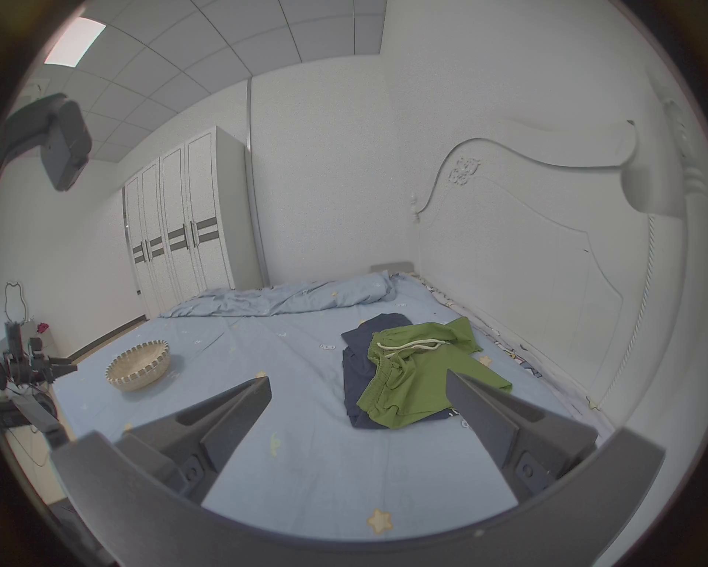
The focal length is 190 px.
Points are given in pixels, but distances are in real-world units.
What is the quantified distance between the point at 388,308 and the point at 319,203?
1.404 m

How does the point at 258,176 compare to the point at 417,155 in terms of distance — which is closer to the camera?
the point at 417,155

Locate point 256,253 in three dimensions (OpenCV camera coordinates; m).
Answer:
(-1.030, -0.324, 1.911)

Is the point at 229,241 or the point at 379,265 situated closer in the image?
the point at 229,241

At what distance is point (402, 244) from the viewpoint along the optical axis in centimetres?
189.0

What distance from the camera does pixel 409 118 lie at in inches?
40.68

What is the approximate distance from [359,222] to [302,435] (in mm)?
1789

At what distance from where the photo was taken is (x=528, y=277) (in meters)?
0.380

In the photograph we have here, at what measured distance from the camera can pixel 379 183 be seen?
1747 mm

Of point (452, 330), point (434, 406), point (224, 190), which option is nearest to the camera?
point (434, 406)

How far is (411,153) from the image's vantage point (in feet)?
3.797

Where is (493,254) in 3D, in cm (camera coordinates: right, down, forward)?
(44.2, -9.0, 51.4)

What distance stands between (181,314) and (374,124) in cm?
233.6

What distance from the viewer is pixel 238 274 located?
5.159 ft

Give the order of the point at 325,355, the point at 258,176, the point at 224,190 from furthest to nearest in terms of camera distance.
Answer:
the point at 258,176 → the point at 224,190 → the point at 325,355

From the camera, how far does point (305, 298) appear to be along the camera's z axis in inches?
38.74

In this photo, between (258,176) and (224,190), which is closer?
(224,190)

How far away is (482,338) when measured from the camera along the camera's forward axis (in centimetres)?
51.6

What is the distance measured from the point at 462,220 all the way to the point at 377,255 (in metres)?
1.252

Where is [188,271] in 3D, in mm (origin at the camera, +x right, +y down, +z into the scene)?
(-1543, -118, 1462)

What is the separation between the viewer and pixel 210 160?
121.6cm

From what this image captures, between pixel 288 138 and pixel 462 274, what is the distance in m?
2.044

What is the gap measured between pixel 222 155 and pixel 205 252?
87.8 cm
